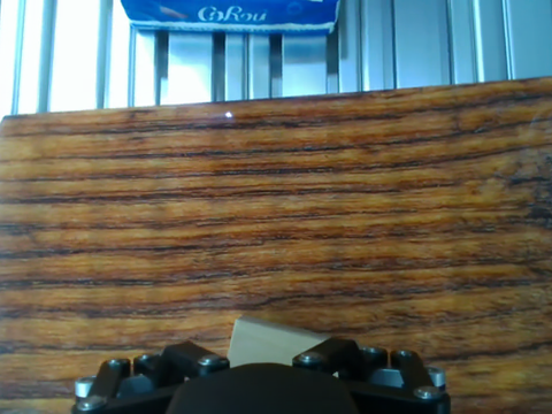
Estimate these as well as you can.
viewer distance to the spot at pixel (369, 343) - 34 centimeters
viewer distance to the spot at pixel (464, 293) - 34 centimeters
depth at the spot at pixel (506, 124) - 36 centimeters
